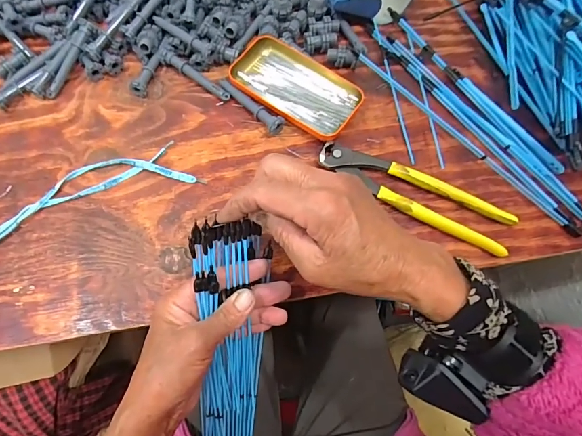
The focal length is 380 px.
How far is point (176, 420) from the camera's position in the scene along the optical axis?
11.50 inches

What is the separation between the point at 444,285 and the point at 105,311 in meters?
0.30

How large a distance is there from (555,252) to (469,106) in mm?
179

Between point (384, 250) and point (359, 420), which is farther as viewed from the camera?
point (359, 420)

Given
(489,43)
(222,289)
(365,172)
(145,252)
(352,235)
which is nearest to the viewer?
(352,235)

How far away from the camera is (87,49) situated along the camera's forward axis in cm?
42.0

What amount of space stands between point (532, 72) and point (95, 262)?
0.51 metres

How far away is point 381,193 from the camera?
0.40 m

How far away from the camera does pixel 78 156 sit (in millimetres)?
402

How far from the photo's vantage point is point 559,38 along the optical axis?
42.6 cm

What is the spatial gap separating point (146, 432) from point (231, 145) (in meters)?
0.28

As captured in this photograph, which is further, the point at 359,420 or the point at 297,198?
the point at 359,420

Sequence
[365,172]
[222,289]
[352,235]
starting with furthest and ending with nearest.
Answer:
[365,172], [222,289], [352,235]

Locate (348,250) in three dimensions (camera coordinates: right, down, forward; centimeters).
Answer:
(3.6, 2.1, 24.8)

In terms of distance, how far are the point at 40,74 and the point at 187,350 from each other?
0.36 m

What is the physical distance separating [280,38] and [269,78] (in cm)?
5.1

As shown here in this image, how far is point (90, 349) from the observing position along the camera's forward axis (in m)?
0.70

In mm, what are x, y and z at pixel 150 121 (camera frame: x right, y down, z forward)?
(-160, -110, 423)

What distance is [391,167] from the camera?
1.350ft

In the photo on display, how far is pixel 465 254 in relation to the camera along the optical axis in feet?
1.32

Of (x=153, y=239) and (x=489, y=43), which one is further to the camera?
(x=489, y=43)

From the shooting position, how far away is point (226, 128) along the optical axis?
1.399 feet

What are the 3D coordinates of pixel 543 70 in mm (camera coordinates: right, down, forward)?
(272, -160, 441)
